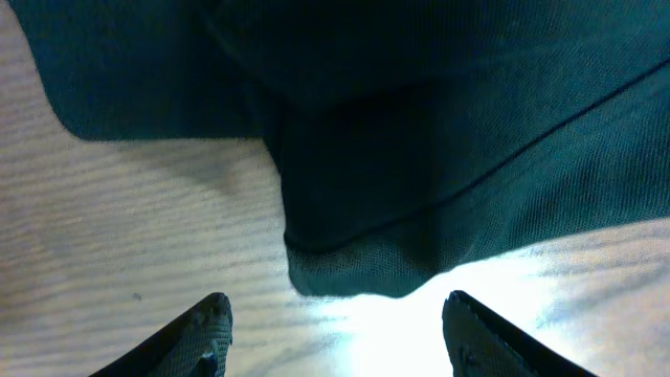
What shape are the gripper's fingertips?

They are narrow with rounded, blunt tips.

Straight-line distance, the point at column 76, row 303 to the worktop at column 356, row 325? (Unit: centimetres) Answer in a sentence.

In the real scene, the point at column 76, row 303 and the worktop at column 356, row 325 are separated by 12.2cm, point to point.

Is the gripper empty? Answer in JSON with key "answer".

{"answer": "yes"}

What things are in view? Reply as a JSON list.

["dark cloth", "wood-grain surface", "two black gripper fingers"]

